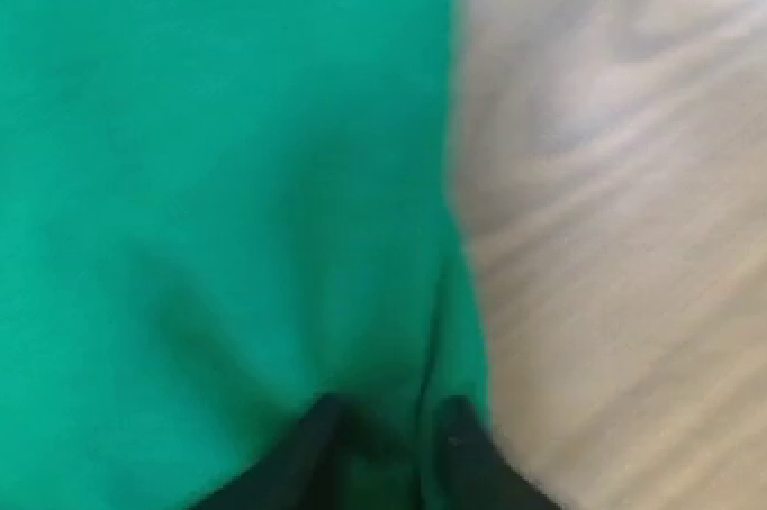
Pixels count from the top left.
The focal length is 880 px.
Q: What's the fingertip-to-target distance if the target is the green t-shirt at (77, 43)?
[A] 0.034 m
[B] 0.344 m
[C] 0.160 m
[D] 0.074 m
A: D
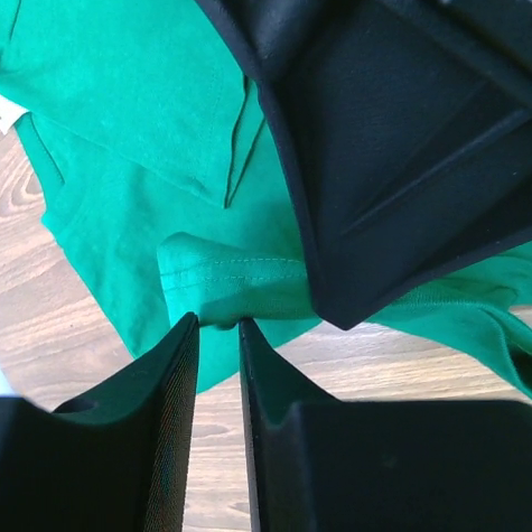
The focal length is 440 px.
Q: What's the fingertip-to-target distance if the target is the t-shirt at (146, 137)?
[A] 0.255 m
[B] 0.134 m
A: B
